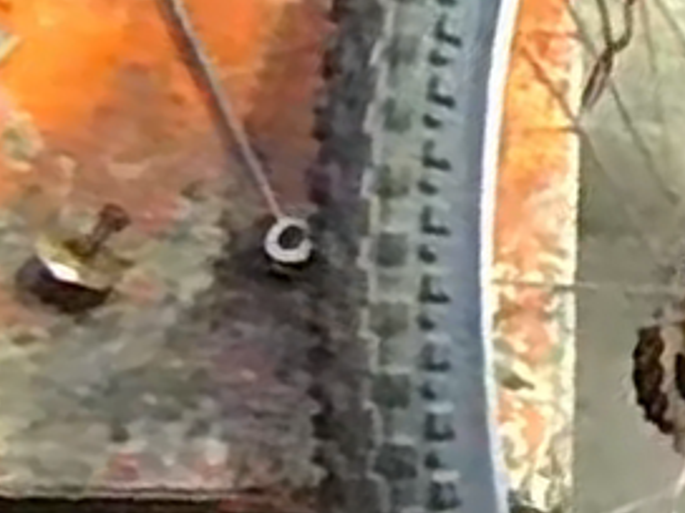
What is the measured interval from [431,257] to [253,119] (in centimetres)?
16.9

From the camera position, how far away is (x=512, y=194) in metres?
0.64

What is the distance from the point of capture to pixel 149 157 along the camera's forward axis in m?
0.67

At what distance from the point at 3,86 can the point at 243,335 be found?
0.14 metres

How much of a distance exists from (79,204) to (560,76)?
18.0 cm

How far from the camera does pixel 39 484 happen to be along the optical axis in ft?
1.96

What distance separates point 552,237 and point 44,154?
0.19 metres

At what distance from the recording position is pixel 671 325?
770 mm

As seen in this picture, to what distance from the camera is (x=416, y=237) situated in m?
0.52

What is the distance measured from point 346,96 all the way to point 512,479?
0.14m

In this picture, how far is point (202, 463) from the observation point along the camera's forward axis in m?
0.59

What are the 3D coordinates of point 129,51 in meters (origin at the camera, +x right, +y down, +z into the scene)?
(-0.079, -0.077, 0.693)

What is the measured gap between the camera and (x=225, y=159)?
660 millimetres

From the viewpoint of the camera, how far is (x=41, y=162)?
0.66 metres

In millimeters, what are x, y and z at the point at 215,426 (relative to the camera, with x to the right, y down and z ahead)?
(-42, 57, 599)

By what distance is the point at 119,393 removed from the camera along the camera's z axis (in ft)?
2.00

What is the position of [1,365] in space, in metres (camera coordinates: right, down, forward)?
(-0.115, 0.038, 0.624)
